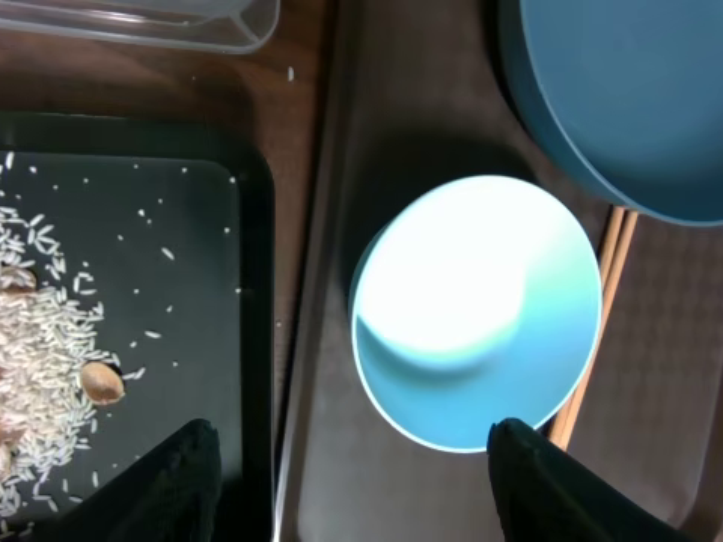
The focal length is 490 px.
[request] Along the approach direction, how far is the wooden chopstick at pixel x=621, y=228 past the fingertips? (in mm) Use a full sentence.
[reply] Moving straight along its axis, the tool tip reaches the level of the wooden chopstick at pixel x=621, y=228 after 189 millimeters.
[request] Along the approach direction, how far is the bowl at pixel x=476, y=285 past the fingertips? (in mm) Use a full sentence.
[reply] Moving straight along its axis, the tool tip reaches the level of the bowl at pixel x=476, y=285 after 153 millimeters.
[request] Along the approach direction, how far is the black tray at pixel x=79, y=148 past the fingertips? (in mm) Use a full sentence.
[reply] Moving straight along its axis, the tool tip reaches the level of the black tray at pixel x=79, y=148 after 127 millimeters.
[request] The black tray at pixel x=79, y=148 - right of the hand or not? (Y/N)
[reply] N.
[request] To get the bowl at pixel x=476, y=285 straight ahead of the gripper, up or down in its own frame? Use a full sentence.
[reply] In the gripper's own frame, the vertical direction toward the bowl at pixel x=476, y=285 is down.
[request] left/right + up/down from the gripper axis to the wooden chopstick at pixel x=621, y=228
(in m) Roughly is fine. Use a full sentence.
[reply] The sideways and vertical offset from the gripper's axis to the wooden chopstick at pixel x=621, y=228 is 0.15 meters right and 0.03 meters down.
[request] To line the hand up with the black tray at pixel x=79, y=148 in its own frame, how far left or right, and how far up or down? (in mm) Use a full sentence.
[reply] To line the gripper up with the black tray at pixel x=79, y=148 in its own frame, it should move 110 millimeters left and 31 millimeters up.
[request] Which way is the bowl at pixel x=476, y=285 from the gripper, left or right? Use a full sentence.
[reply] Relative to the gripper, the bowl at pixel x=476, y=285 is on the right.
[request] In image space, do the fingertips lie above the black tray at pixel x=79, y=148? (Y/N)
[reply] N.
